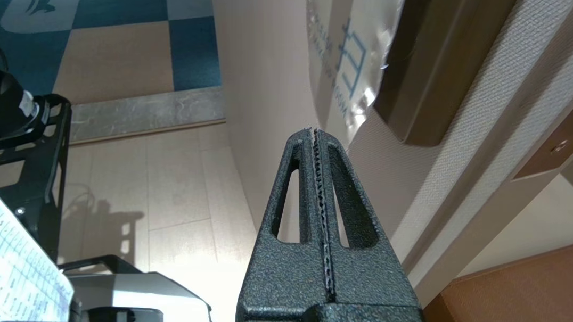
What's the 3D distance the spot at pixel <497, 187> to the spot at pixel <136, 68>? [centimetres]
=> Approximately 184.2 cm
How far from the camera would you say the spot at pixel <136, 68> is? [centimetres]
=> Approximately 171.9 cm
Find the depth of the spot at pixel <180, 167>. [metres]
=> Approximately 1.285 m
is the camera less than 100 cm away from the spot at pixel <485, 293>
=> Yes
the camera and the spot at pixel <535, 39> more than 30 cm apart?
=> No
